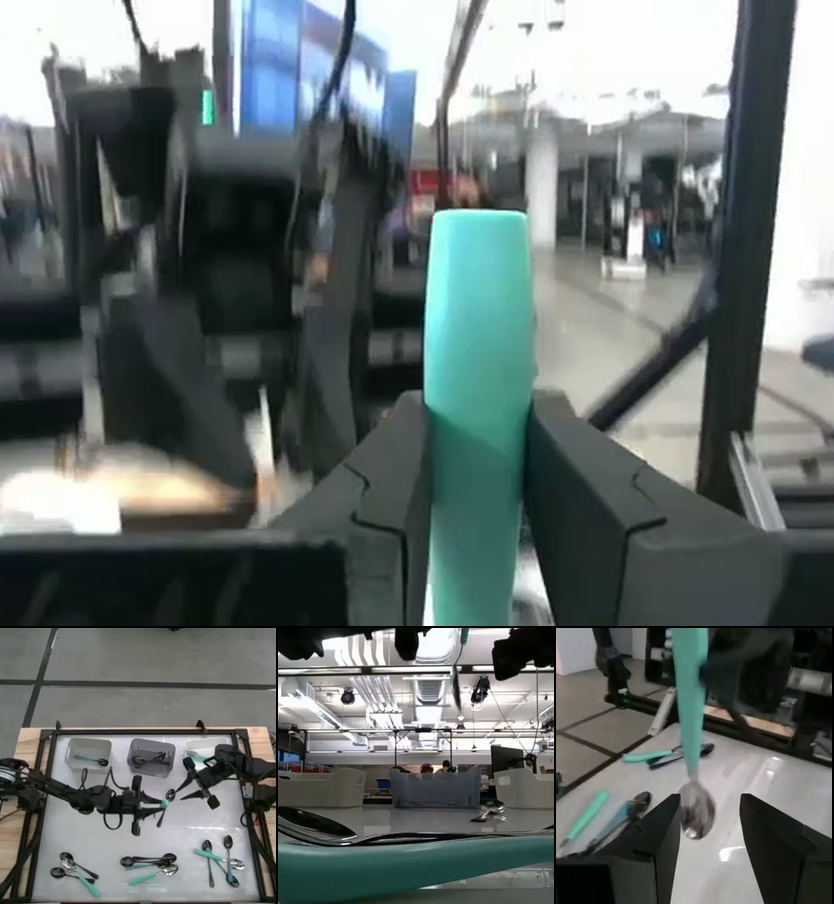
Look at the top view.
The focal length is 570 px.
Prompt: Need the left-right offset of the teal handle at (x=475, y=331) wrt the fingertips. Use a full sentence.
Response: Seen from the wrist camera, the teal handle at (x=475, y=331) is offset from the fingertips by 0.2 centimeters to the left.

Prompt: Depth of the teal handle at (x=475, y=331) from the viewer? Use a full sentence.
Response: In this image, the depth of the teal handle at (x=475, y=331) is roughly 9.3 centimeters.

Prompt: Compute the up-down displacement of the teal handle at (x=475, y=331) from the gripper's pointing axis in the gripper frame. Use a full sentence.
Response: In the eye-in-hand camera, the up/down gap between the gripper's aim and the teal handle at (x=475, y=331) is 2.1 centimeters up.

